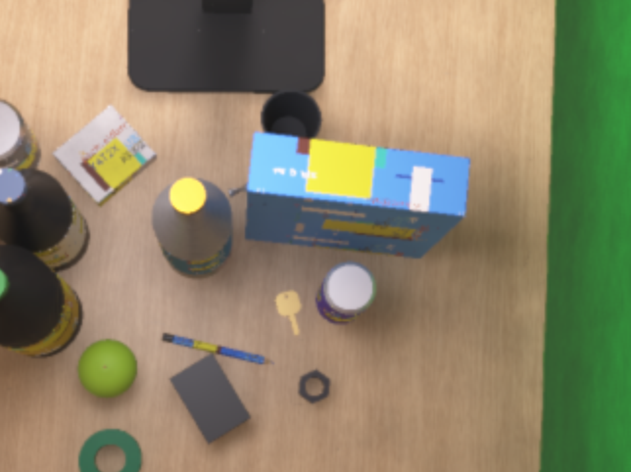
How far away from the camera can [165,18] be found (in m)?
1.461

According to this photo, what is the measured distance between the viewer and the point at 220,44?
146.0 cm

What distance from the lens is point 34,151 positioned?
4.567ft

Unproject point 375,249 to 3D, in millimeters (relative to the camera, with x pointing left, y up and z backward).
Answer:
(-65, -15, -1414)

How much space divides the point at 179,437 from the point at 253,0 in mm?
490

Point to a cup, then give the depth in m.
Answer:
(291,114), 1.452 m

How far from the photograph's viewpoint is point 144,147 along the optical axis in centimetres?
141.9

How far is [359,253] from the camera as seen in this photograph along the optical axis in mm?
1445

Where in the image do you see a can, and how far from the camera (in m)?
(345, 292), 1.302 m

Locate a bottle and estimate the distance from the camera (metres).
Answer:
[193, 228], 1.204 metres

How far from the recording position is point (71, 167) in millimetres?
1411

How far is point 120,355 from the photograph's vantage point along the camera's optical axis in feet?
4.468

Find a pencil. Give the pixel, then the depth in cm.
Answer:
(216,349), 141.1 cm

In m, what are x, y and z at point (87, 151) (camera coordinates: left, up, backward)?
(0.244, 0.091, -1.415)

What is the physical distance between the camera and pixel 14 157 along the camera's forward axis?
1.335m
